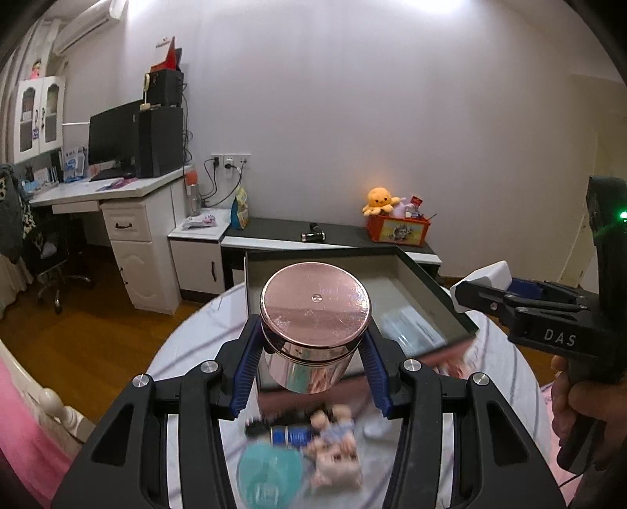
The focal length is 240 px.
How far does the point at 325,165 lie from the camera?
1.306 m

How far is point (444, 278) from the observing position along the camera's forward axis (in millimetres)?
1682

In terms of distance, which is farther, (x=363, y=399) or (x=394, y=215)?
(x=394, y=215)

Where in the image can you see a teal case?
(270, 470)

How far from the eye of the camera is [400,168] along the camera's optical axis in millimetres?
1302

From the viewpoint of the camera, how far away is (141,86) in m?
0.977

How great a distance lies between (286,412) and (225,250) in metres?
1.052

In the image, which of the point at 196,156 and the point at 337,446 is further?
the point at 196,156

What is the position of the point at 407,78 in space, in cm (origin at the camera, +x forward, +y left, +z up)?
(101.8, -57.5, 103.4)

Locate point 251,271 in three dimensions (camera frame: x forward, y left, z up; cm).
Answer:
(37.8, 8.9, -2.3)

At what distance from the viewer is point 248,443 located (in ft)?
0.570

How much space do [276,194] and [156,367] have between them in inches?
49.90

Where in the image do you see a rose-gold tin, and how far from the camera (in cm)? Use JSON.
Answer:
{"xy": [314, 325], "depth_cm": 9.1}

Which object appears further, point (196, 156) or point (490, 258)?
point (490, 258)

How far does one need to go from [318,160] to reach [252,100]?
52.1cm

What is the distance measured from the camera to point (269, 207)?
142.7 cm

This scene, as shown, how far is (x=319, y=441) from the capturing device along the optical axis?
16.7 cm

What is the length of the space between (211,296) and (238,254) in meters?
0.336

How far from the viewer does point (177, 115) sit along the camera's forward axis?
1005 millimetres
